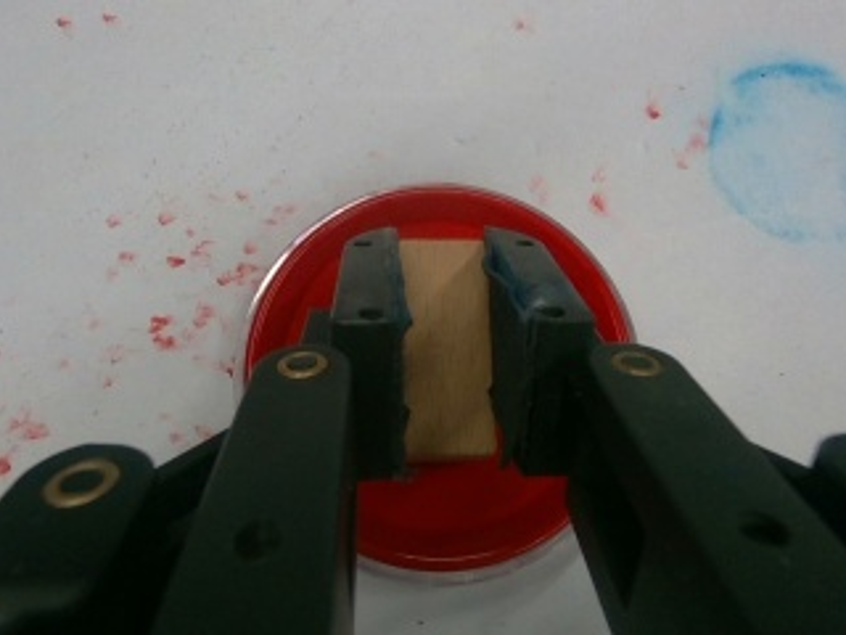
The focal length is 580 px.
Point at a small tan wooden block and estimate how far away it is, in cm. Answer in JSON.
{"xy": [448, 347], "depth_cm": 10.4}
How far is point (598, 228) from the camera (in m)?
0.14
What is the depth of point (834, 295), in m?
0.13
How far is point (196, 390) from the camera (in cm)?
12.5
